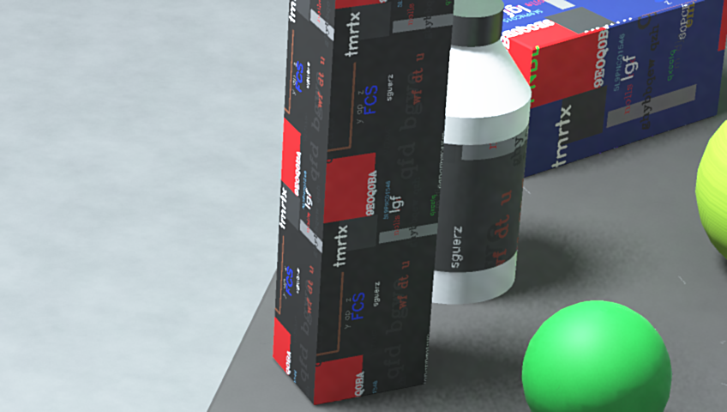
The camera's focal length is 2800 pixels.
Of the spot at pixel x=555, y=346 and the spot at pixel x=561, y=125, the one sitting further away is the spot at pixel x=561, y=125.
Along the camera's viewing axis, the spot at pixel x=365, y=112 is 103.7 cm out.
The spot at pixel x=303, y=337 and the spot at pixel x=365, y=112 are 10.1 cm apart.
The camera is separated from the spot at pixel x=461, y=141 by 113.3 cm.
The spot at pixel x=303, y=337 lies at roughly 108.4 cm from the camera.
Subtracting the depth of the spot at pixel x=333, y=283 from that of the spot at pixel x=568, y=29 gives 20.6 cm.
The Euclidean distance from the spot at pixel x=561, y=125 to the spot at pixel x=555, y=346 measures 25.5 cm.
